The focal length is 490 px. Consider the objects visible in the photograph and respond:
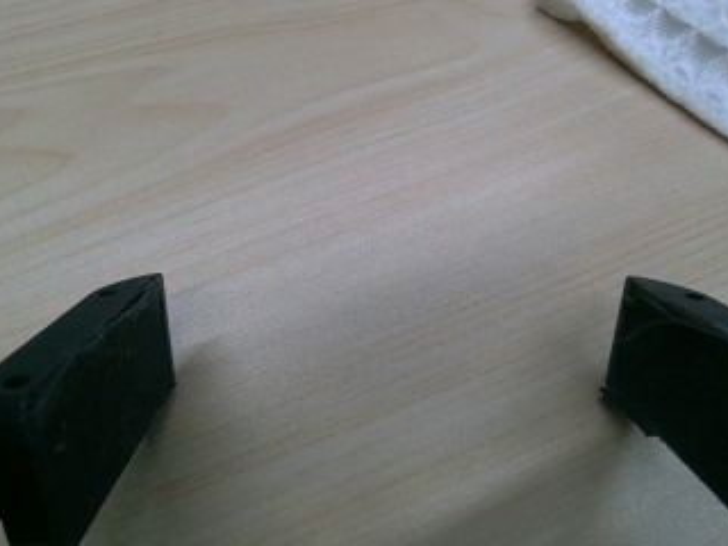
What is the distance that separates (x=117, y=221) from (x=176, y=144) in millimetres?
26

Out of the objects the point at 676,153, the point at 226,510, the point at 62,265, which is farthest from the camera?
the point at 676,153

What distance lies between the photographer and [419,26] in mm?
147

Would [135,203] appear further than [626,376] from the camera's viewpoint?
Yes

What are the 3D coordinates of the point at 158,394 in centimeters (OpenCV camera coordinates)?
(-3.5, 2.0, 8.1)

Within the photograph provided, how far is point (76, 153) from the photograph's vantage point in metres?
0.121

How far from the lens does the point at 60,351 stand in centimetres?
6.0

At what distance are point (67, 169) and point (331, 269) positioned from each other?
0.072m

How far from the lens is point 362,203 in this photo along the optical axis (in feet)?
0.382

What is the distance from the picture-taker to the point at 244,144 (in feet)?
0.406

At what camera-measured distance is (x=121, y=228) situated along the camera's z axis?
0.364 feet

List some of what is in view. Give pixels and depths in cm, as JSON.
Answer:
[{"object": "cloth", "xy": [720, 78], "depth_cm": 14.0}]

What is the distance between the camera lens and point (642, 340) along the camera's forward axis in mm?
78

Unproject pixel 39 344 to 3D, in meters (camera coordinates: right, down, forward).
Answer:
(-0.042, 0.009, 0.061)

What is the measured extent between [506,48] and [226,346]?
11.4 cm

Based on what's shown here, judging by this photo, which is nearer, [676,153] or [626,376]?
[626,376]

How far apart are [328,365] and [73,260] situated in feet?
0.204

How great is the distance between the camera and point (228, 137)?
0.125 metres
